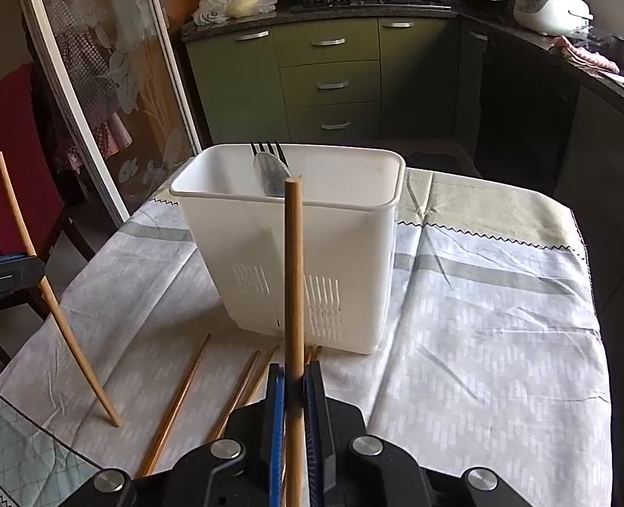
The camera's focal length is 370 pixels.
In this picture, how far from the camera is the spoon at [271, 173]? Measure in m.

0.265 meters

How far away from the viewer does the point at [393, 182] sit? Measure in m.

0.221 meters

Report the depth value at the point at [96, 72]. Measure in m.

0.824 meters

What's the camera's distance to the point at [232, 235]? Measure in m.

0.237 meters

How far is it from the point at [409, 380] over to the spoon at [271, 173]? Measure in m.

0.193 meters

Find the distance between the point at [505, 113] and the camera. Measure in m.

1.219 meters

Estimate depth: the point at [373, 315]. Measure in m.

0.259 meters

